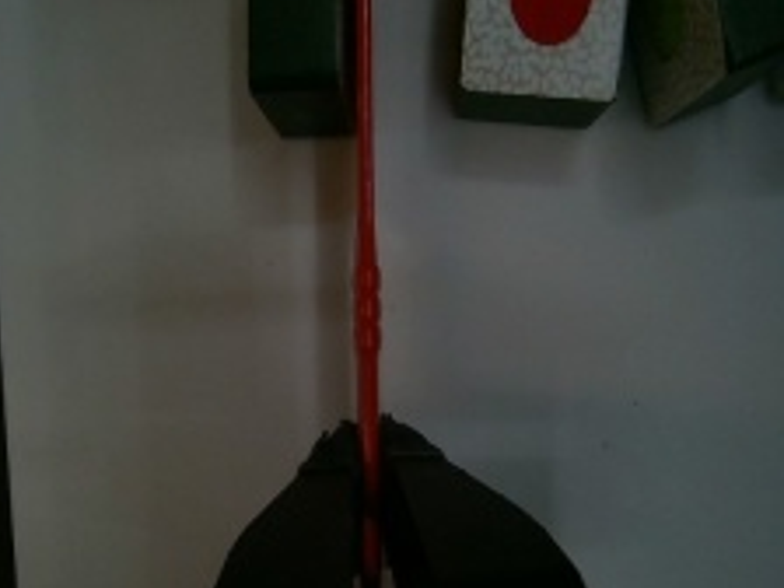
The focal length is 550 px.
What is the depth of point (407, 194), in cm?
14.9
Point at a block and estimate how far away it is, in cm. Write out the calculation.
Pixel: (547, 12)
Opposite edges: (468, 16), (621, 31)
Size in pixels = √((621 − 468)² + (31 − 16)²) = 154 px
Physical size ≈ 3.2 cm
Distance = focal length × physical size / size in pixels = 550 × 3.2 / 154 = 11.4 cm
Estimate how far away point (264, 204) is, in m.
0.156
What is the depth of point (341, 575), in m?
0.078
